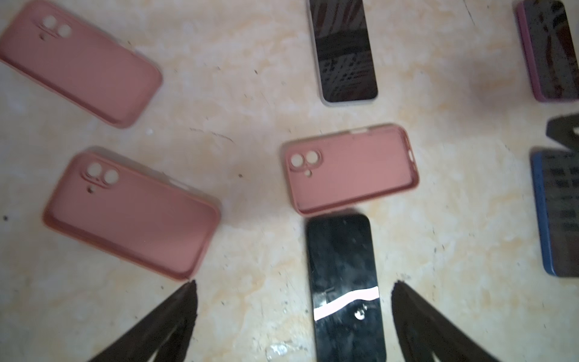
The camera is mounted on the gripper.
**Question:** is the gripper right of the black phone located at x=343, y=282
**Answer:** no

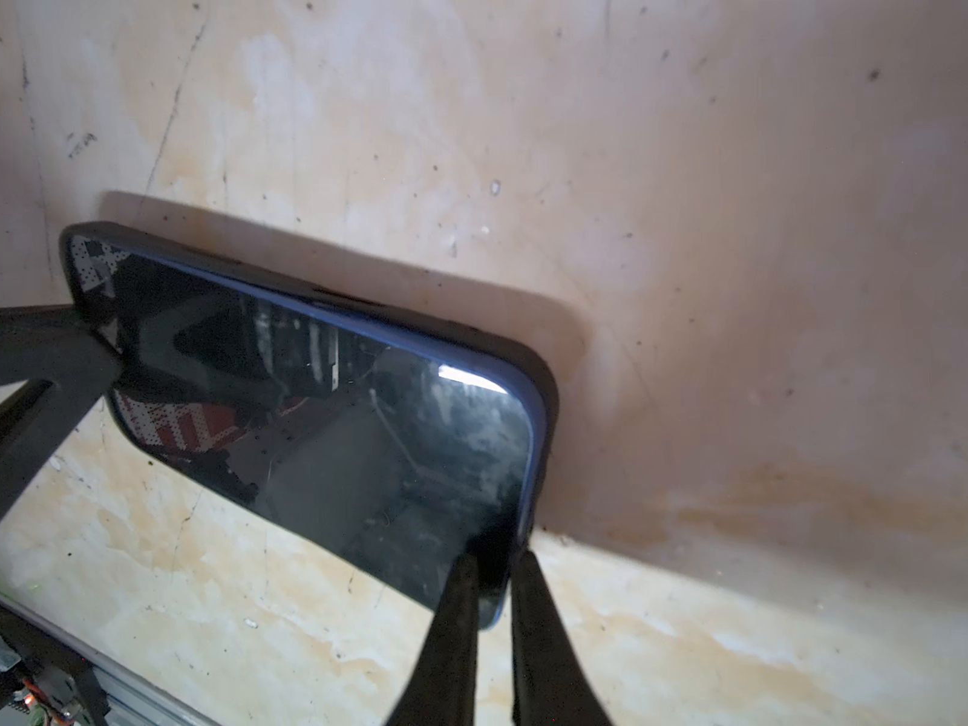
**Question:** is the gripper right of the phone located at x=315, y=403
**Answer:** yes

